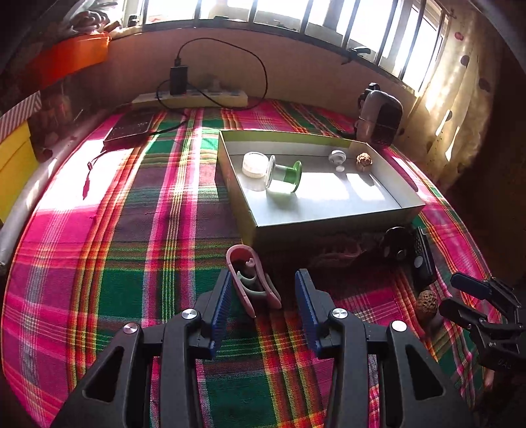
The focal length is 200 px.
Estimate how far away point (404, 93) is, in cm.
50.5
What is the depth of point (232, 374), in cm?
9.5
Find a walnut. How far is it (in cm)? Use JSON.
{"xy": [426, 308], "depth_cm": 12.4}
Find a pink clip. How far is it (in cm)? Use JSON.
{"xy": [238, 253], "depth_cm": 13.4}
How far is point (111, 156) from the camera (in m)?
0.204
